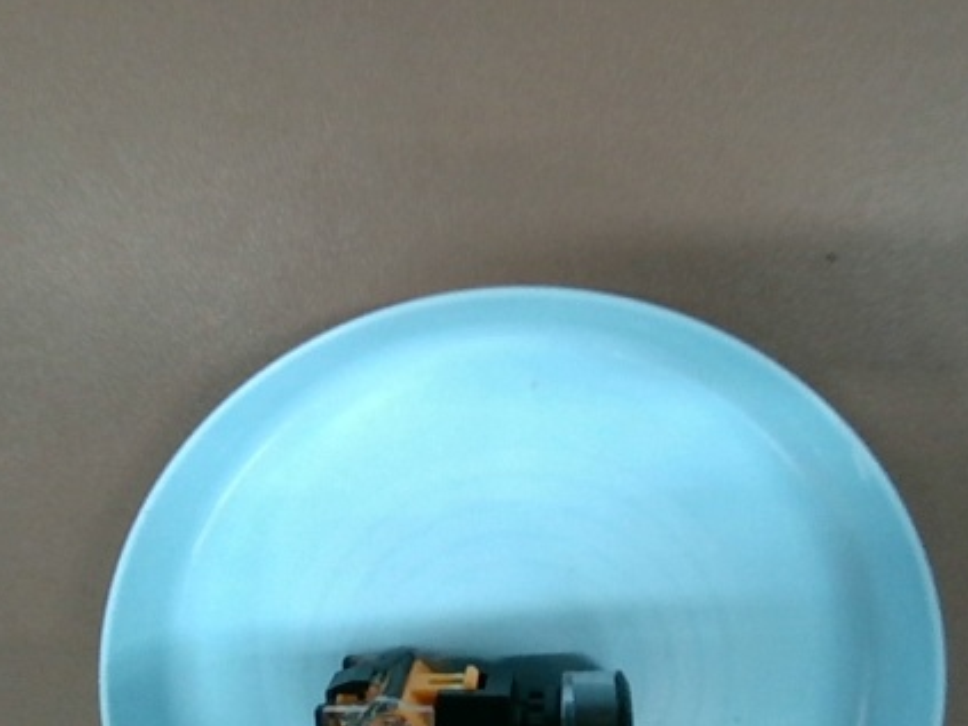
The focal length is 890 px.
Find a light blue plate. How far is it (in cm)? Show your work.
Location: (493, 470)
Edge pixels: (104, 655), (941, 655)
Size in pixels = 941 - 104 = 837 px
True size ~ 18.2 cm
Depth = focal length * true size / size in pixels = 890 * 18.2 / 837 = 19.4 cm
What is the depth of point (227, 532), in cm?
20.0
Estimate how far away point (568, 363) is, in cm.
19.0
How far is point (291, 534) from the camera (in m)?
0.202
